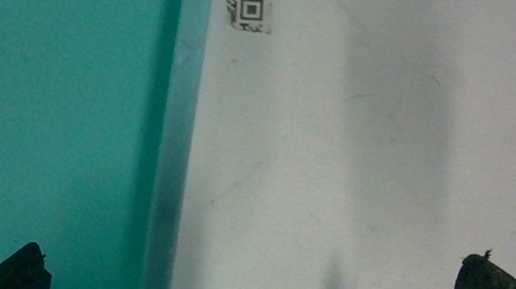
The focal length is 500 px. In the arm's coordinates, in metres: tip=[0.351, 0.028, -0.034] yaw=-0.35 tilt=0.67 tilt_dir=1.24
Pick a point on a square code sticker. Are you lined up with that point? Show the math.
Square code sticker: pixel (249, 6)
Where the gripper would land if lowered straight down: (236, 243)
Offset right in the image ~ 0.005 m
Offset up in the image ~ 0.086 m
Image right, in the arm's axes = (cos(yaw), sin(yaw)) = (cos(-0.35), sin(-0.35)) = (0.939, -0.343)
Image up, in the arm's axes = (-sin(yaw), cos(yaw)) = (0.343, 0.939)
Move = offset right * image right + offset up * image up = 0.005 * (0.939, -0.343) + 0.086 * (0.343, 0.939) = (0.034, 0.079) m
New position = tip + move = (0.351, 0.028) + (0.034, 0.079) = (0.385, 0.107) m
Distance to move = sqrt(0.034**2 + 0.079**2) = 0.086 m
Lined up (within 0.02 m)? 0.086 >= 0.02, so no
